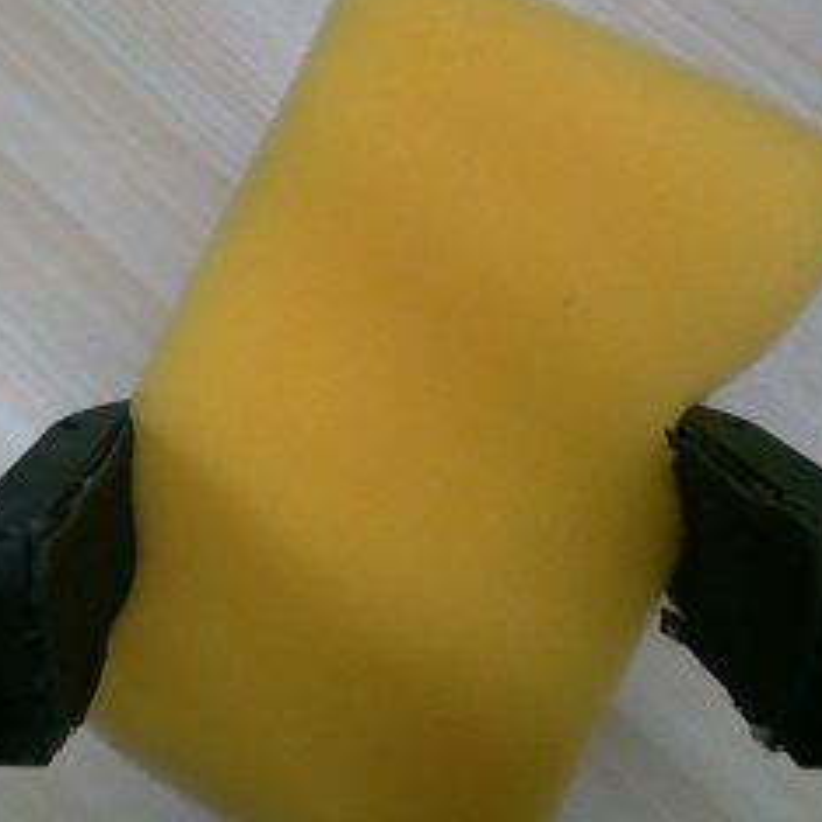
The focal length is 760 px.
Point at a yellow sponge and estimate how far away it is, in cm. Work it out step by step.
Position in the image: (533, 232)
Edge pixels: (186, 298), (674, 551)
Span in pixels = sqrt((674 - 186)^2 + (551 - 298)^2) = 550 px
Actual span: about 6.8 cm
Depth = focal length * actual span / span in pixels = 760 * 6.8 / 550 = 9.4 cm
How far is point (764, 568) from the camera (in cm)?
7.4
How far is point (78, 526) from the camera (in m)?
0.075
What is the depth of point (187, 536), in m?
0.093
